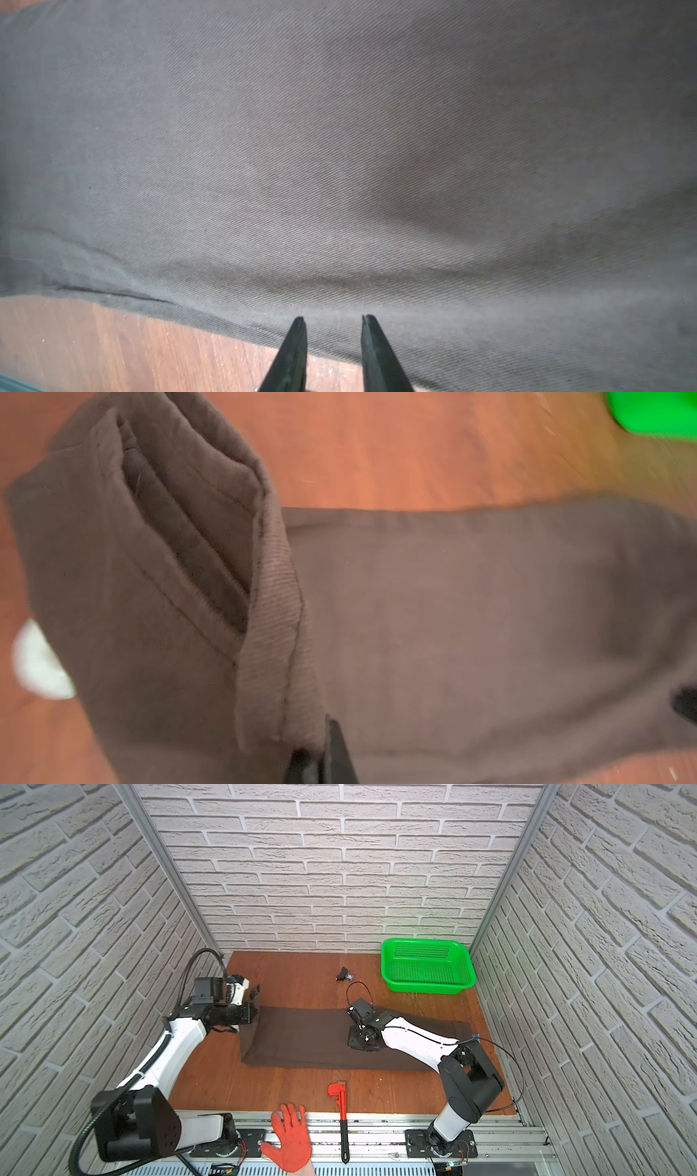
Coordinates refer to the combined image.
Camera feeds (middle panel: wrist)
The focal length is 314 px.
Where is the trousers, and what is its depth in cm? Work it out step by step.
Pixel: (462, 627)
Opposite edges: (19, 550), (679, 748)
Size in the image = sqrt((679 - 19)**2 + (748 - 550)**2) = 689 px
True size ~ 60.6 cm
Distance = focal length * true size / size in the image = 314 * 60.6 / 689 = 27.6 cm
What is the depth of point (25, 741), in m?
0.189
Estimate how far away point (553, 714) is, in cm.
29.7
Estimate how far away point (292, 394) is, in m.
0.283
